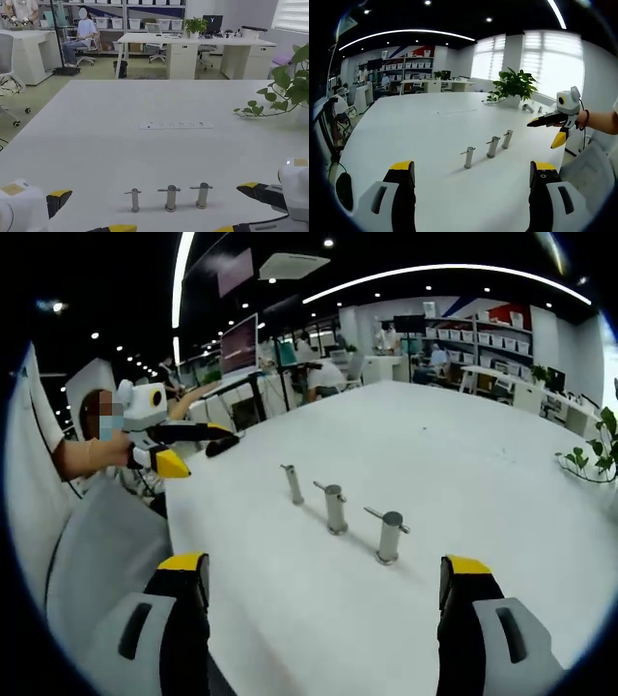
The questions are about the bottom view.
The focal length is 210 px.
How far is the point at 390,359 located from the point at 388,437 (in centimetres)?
356.3

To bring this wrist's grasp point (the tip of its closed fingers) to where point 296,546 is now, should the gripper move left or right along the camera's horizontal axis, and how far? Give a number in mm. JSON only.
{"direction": "left", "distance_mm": 31}

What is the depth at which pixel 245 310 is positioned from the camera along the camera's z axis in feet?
12.039

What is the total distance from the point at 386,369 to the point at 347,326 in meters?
3.131

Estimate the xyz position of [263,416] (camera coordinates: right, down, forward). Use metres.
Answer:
(-0.278, -0.261, 0.996)

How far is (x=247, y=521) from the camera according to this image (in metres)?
0.285

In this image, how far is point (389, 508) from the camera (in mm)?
270

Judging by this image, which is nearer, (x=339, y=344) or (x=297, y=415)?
(x=297, y=415)

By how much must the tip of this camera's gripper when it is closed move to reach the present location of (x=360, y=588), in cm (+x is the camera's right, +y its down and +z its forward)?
(3.8, 6.0, 5.4)

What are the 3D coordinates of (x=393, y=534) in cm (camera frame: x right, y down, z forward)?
(7.1, 6.3, 17.8)

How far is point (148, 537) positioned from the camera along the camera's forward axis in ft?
0.773

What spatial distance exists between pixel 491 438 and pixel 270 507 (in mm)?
542

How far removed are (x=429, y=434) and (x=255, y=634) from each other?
19.86 inches

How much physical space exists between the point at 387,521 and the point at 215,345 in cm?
597.1

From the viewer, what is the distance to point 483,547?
17.6cm

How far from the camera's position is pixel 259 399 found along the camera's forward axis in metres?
0.941

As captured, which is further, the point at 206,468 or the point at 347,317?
the point at 347,317

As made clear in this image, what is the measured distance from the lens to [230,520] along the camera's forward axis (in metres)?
0.291

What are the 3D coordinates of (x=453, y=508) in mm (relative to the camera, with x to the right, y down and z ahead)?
(193, 56, 242)

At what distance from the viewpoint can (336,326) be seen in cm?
522.4

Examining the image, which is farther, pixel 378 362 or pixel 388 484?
pixel 378 362

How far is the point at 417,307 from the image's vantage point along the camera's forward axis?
3.576 metres

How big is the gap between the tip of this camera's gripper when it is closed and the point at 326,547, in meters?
0.111

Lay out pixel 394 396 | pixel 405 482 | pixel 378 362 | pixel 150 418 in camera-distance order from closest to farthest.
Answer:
pixel 150 418
pixel 405 482
pixel 394 396
pixel 378 362

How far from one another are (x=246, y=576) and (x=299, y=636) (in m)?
0.097

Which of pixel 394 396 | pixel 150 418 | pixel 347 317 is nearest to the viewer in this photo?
pixel 150 418

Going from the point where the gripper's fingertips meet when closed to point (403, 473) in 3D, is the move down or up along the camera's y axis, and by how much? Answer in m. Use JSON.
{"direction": "up", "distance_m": 0.053}
